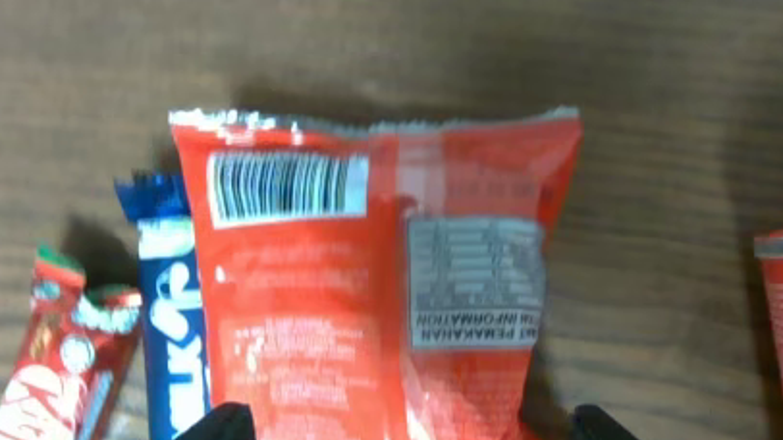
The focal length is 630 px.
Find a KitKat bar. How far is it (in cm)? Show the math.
Location: (80, 340)
Opposite edges: (0, 405), (100, 435)
Size in pixels = √((100 − 0)² + (435 − 405)²) = 104 px
Physical size ≈ 3.0 cm
Depth = focal length × physical size / size in pixels = 630 × 3.0 / 104 = 18.2 cm
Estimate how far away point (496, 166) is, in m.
0.15
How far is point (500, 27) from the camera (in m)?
0.20
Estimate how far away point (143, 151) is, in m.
0.21
